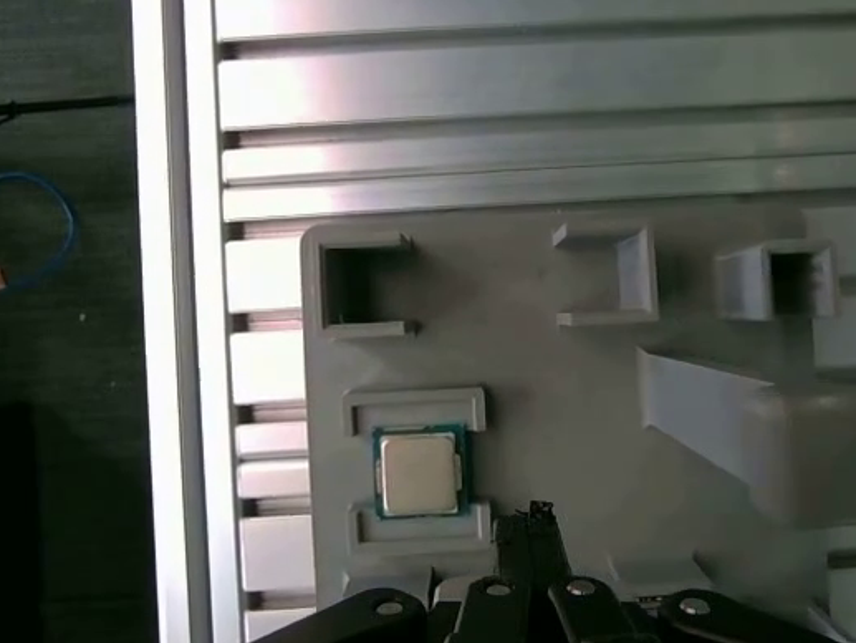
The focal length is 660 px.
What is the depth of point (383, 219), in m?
0.286
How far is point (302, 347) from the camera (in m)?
0.283
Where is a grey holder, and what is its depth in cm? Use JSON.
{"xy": [798, 287], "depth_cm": 26.2}
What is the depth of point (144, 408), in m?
1.120
